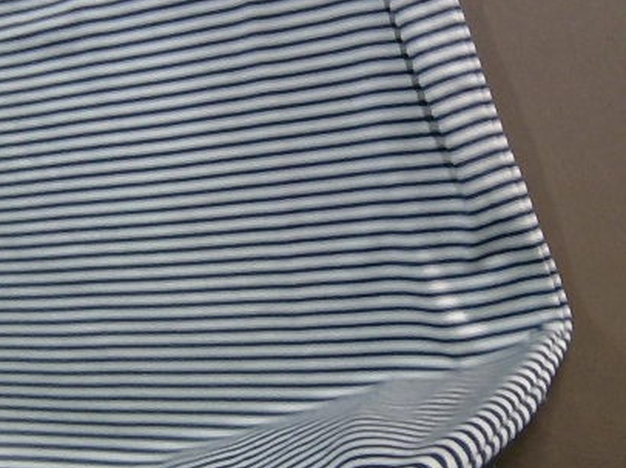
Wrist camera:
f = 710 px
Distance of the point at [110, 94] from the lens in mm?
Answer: 336
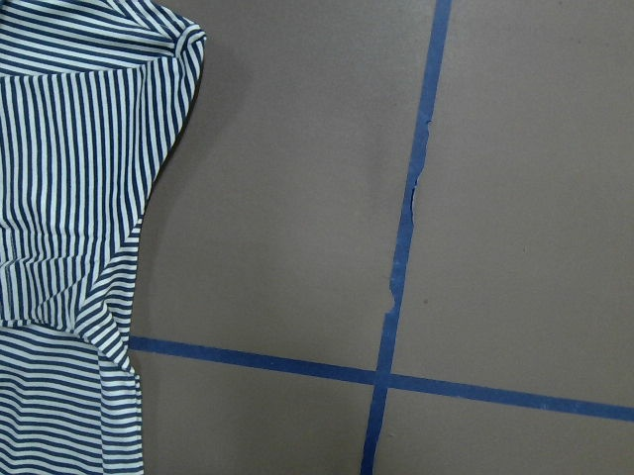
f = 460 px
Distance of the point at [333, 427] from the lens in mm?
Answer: 312
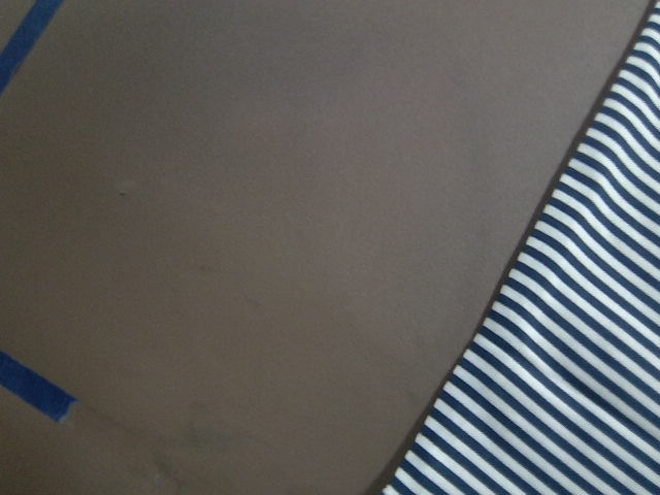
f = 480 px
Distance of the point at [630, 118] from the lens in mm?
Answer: 169
